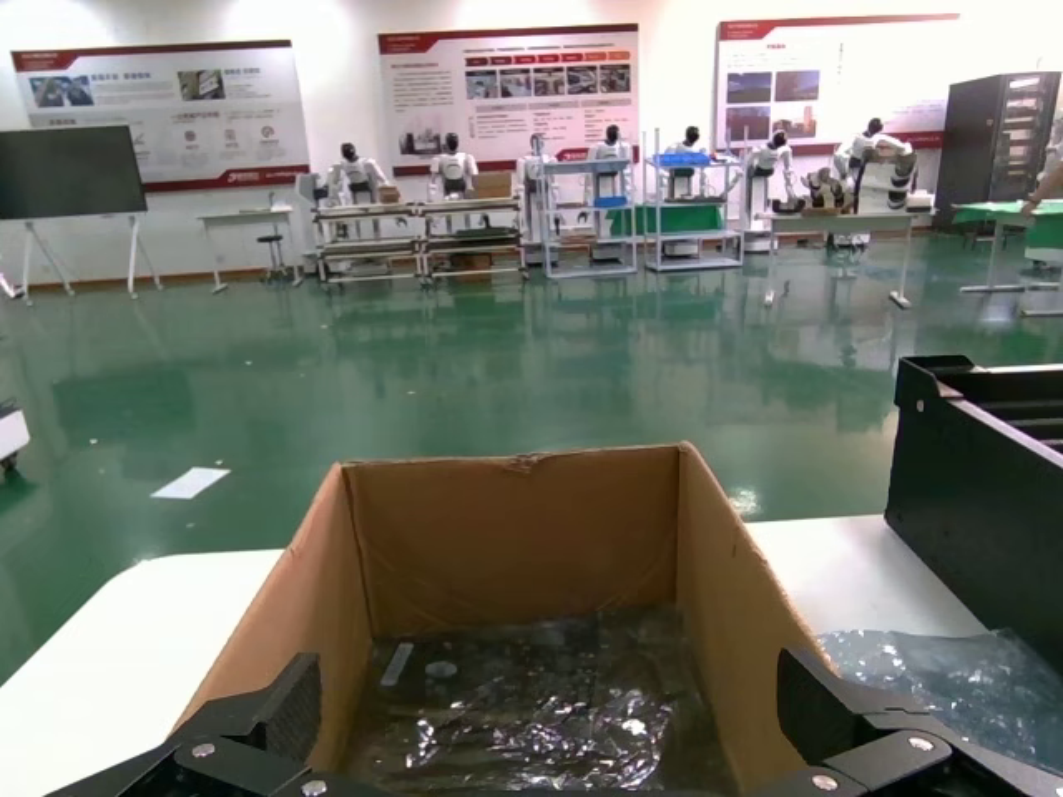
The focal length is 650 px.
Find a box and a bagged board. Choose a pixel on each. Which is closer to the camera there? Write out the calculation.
Box: at (517, 538), depth: about 46.5 cm
Bagged board: at (548, 706), depth: about 40.9 cm
Depths: 40.9 < 46.5
Closer: bagged board
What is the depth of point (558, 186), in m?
6.51
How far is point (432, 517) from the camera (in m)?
0.46
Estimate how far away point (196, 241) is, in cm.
679.0
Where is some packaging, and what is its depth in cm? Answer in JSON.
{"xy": [964, 681], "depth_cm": 42.9}
